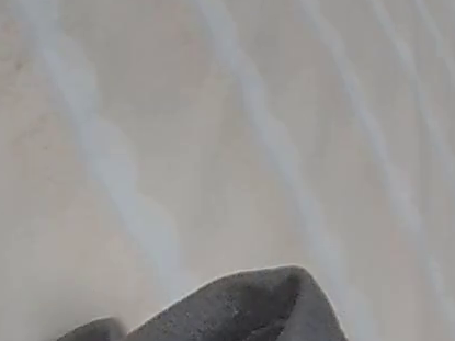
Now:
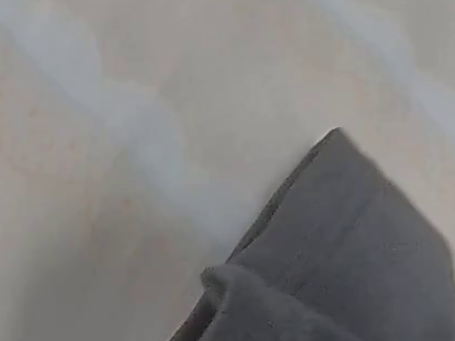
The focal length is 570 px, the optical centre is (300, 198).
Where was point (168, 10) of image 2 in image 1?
out of view
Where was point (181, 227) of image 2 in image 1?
out of view
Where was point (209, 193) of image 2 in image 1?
out of view
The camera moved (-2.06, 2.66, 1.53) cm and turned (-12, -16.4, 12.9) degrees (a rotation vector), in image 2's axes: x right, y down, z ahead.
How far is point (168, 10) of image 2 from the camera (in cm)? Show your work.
Same point in image 1: out of view, so can't triangulate
Depth ~ 13.6 cm
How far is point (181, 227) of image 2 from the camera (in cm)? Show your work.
Same point in image 1: out of view, so can't triangulate
Depth ~ 12.5 cm
